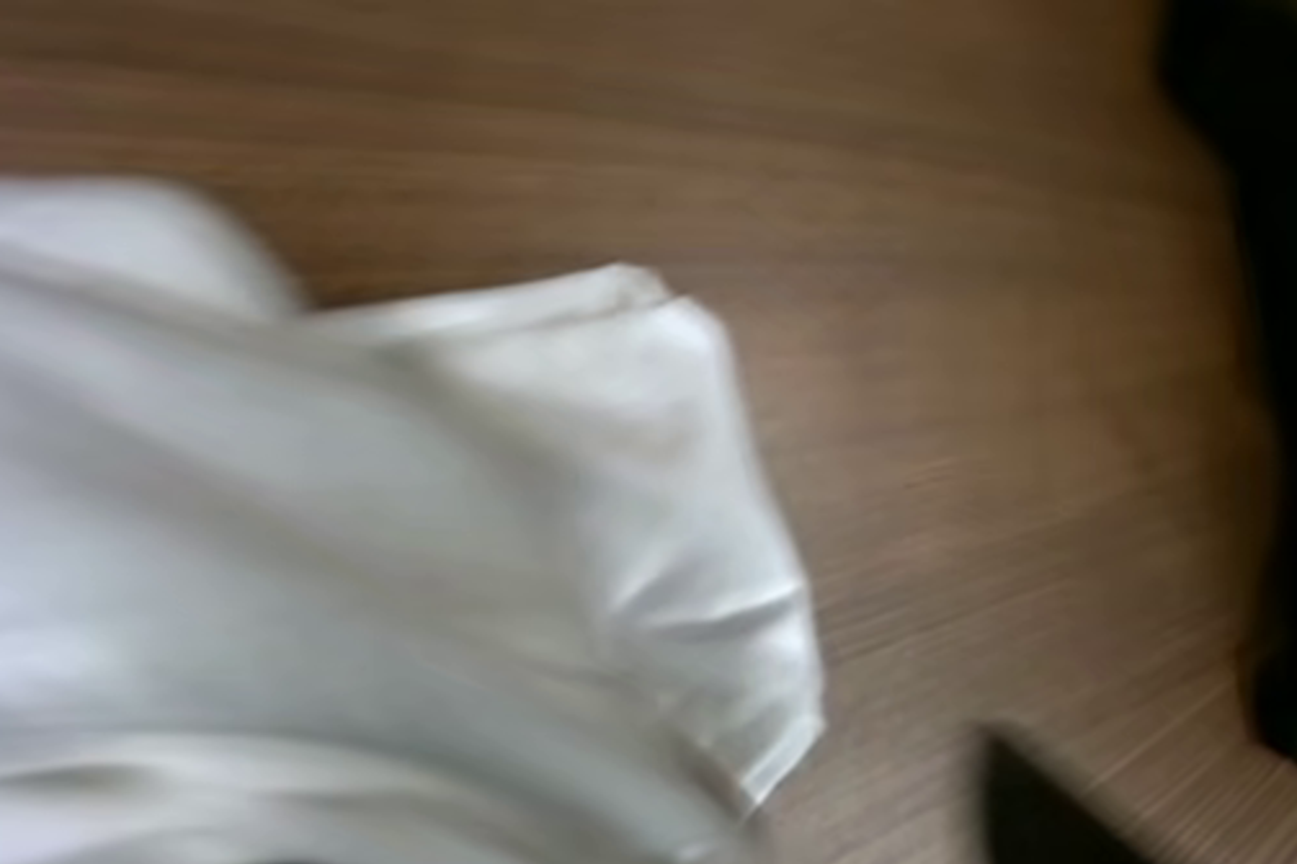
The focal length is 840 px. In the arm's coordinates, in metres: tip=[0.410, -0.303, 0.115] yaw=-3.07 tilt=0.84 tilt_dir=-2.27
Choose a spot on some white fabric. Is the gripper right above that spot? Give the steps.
White fabric: pixel (364, 594)
Going straight down, the gripper lands at: (407, 653)
Offset right in the image ≈ -0.010 m
Offset up in the image ≈ 0.014 m
Image right, in the arm's axes = (cos(yaw), sin(yaw)) = (cos(-3.07), sin(-3.07)) = (-0.997, -0.072)
Image up, in the arm's axes = (-sin(yaw), cos(yaw)) = (0.072, -0.997)
Move = offset right × image right + offset up × image up = -0.010 × (-0.997, -0.072) + 0.014 × (0.072, -0.997) = (0.011, -0.013) m
New position = tip + move = (0.410, -0.303) + (0.011, -0.013) = (0.421, -0.316) m
Length of the move = √(0.011² + (-0.013)²) = 0.017 m
Lined up (within 0.02 m)? 0.017 < 0.02, so yes
